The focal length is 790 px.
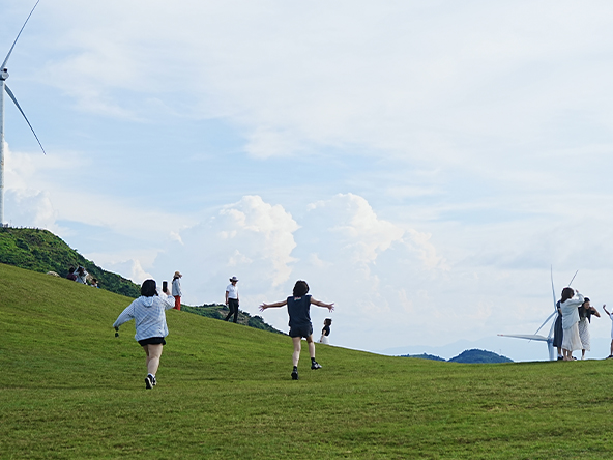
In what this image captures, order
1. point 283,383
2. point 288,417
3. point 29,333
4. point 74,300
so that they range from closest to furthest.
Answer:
point 288,417, point 283,383, point 29,333, point 74,300

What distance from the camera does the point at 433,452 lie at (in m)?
13.6

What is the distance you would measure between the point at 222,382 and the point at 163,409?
7.81m

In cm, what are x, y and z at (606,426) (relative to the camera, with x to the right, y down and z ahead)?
(574, 376, 1488)

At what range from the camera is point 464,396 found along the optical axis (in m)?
18.7

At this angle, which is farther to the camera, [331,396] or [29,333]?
[29,333]

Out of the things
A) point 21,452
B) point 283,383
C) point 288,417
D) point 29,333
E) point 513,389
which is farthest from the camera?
point 29,333

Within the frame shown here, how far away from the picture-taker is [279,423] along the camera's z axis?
52.6 feet

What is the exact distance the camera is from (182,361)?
103 ft

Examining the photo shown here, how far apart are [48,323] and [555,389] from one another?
25.5 m

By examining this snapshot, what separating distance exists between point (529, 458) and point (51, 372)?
17978 millimetres

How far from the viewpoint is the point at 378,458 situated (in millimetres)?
13333

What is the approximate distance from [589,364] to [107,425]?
1677 cm

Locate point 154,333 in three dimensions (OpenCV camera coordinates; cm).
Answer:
(-411, 280, 2186)

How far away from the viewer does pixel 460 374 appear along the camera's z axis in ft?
82.6

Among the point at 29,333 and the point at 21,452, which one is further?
the point at 29,333

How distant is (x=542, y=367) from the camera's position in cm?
2621

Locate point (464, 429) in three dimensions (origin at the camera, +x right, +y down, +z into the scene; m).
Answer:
(3.06, 3.86, 15.23)

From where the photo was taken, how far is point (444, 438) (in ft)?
47.7

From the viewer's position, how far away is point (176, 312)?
47.8 meters

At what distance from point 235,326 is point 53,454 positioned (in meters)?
34.5

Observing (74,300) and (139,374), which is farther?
(74,300)

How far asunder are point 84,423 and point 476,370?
15.7 metres
